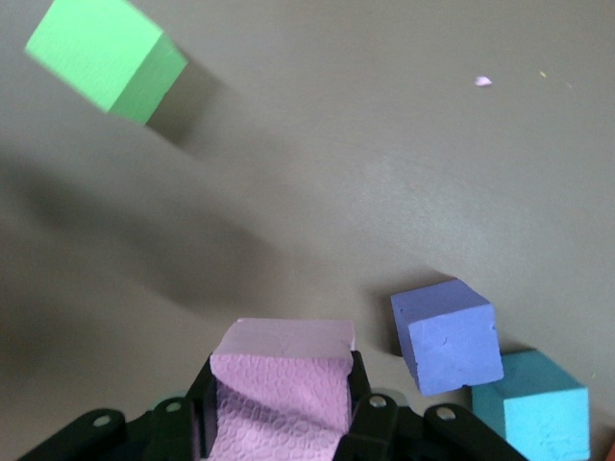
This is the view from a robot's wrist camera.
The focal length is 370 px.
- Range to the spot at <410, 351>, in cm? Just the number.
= 27.9
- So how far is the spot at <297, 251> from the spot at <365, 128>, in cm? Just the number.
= 11.2
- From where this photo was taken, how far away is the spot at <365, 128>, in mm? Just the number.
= 290
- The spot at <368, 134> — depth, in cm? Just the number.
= 29.1
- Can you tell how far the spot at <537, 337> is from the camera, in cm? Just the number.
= 32.2
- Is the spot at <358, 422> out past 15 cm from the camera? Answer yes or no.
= No.
